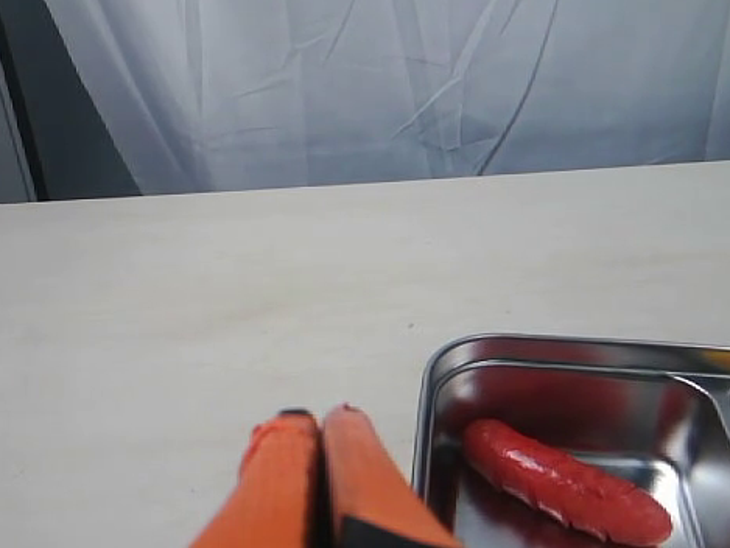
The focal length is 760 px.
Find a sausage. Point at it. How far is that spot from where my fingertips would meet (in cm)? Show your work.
Where the fingertips would meet: pixel (321, 468), depth: about 12.0 cm
Sausage: pixel (584, 497), depth: about 33.7 cm
Ahead = object depth - fingertip depth = 33.7 - 12.0 = 21.7 cm
Right of the fingertips: about 11.8 cm
Down from the fingertips: about 7.0 cm
Total distance = sqrt(ahead^2 + right^2 + down^2) = sqrt(21.7^2 + 11.8^2 + 7.0^2) = 25.7 cm
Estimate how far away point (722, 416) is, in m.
0.34
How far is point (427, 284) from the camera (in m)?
0.54
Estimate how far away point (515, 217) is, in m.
0.63
